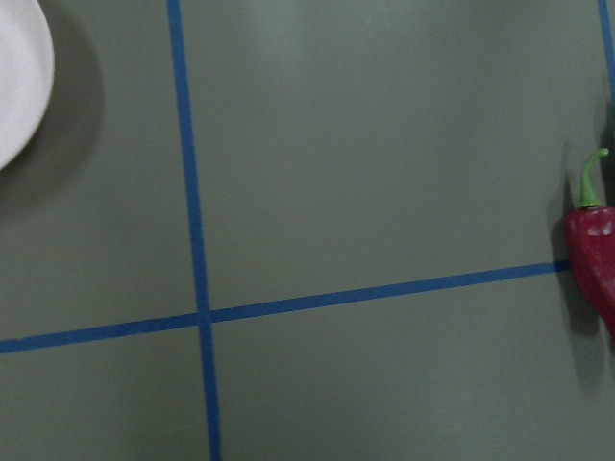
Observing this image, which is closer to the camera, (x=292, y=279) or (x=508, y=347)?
(x=292, y=279)

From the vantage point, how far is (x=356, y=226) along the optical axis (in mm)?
368

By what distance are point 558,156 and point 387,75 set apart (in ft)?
0.56

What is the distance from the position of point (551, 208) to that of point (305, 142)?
228 mm

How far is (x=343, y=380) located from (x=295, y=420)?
4.9 centimetres

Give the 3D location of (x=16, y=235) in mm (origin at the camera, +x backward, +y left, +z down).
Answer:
(-328, 214, 2)

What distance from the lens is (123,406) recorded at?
33.6 cm

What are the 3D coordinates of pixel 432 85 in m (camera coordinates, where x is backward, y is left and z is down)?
(-0.383, -0.108, -0.126)

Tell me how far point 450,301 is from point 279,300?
14.6 cm

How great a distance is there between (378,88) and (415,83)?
0.111 feet

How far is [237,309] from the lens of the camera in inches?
13.83

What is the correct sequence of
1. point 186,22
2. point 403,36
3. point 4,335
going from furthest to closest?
point 403,36, point 186,22, point 4,335

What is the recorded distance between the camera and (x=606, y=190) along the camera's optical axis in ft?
1.33

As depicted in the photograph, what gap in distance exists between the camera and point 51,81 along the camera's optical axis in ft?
1.03

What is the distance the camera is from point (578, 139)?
1.323ft

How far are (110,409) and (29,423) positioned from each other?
2.27 inches

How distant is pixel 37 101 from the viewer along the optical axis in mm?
317

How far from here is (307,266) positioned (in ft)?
1.18

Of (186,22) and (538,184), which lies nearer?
(186,22)

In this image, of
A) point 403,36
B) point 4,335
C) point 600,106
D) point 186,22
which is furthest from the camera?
point 600,106

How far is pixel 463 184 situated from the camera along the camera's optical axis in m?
0.39

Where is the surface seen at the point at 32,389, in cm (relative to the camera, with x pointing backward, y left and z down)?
(-32.6, 20.2, 11.5)
